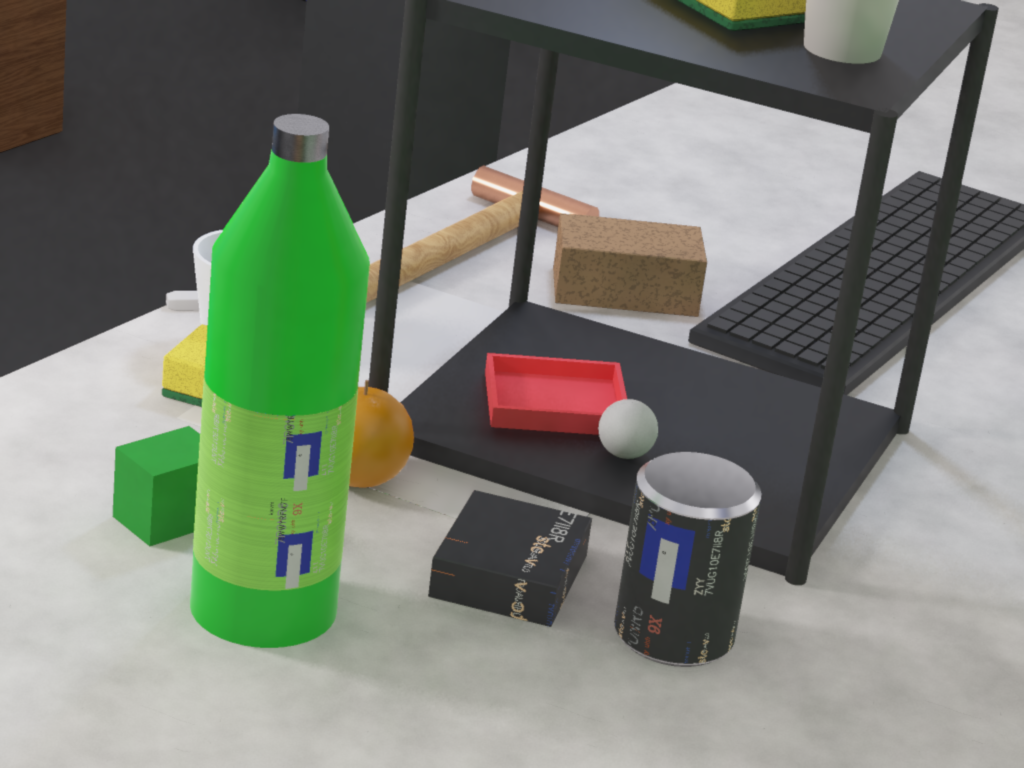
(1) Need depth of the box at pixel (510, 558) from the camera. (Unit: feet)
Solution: Around 5.0 ft
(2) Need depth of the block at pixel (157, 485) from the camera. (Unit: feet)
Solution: Around 5.0 ft
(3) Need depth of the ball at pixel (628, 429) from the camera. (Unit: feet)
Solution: Around 5.4 ft
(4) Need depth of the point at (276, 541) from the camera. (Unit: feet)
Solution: Around 4.6 ft
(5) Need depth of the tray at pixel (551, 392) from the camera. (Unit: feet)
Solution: Around 5.7 ft
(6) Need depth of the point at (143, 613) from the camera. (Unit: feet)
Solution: Around 4.8 ft
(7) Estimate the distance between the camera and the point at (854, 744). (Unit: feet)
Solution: Around 4.7 ft
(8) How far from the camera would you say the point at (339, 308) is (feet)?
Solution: Around 4.5 ft
